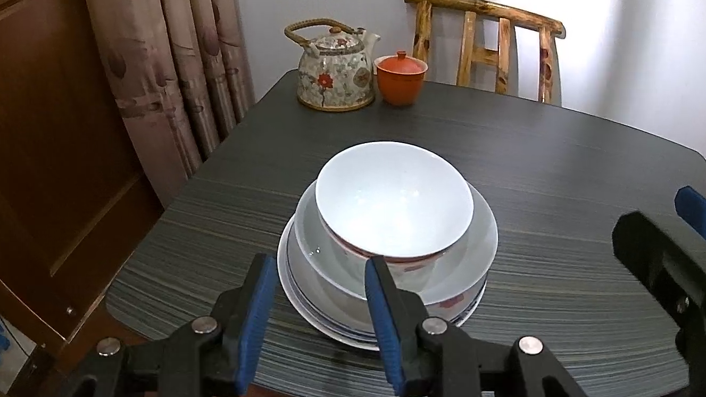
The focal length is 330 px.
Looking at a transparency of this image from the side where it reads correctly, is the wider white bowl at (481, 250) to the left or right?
Right.
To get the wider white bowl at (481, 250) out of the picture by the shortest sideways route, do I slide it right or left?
Right.
